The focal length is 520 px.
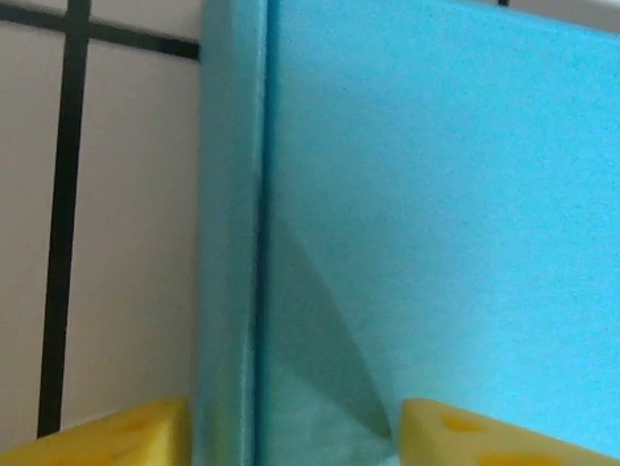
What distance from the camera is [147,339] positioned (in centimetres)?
10.2

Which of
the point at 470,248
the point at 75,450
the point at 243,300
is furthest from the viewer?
the point at 470,248

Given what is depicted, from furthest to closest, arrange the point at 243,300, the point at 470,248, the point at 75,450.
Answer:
the point at 470,248, the point at 243,300, the point at 75,450

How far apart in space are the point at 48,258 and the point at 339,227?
0.176 ft

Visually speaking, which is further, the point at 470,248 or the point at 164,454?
the point at 470,248

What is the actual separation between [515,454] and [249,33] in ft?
0.248

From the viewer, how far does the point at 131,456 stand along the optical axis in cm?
6.8

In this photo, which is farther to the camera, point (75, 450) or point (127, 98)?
point (127, 98)

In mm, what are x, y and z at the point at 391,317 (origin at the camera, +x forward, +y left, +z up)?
(105, -16, -17)

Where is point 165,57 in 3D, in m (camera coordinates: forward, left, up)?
(0.099, 0.028, 0.034)

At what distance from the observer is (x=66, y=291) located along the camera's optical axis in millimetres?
94

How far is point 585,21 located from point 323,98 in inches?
3.89

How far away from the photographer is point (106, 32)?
0.093m

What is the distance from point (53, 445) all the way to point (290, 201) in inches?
2.10

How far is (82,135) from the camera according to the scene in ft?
0.305

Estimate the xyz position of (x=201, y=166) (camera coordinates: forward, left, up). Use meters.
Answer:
(0.101, 0.021, 0.013)

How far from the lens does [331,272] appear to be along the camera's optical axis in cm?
9.9

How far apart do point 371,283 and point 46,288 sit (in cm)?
6.1

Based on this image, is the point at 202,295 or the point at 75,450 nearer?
the point at 75,450

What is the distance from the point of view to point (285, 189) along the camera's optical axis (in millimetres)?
94

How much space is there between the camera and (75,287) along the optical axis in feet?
0.311

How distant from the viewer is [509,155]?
11.7 centimetres
